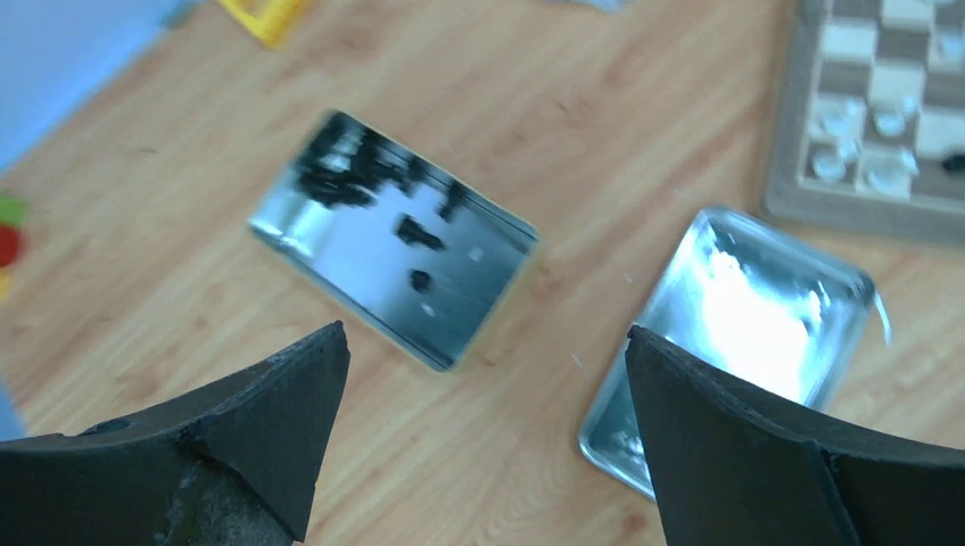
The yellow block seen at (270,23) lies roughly 16.5 in from the fingertips.
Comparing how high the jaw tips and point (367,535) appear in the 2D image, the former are higher.
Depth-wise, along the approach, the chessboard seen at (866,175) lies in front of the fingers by 6.5 in.
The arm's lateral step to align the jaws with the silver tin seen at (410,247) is 2.4 in to the left.
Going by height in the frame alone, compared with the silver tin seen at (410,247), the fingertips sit lower.
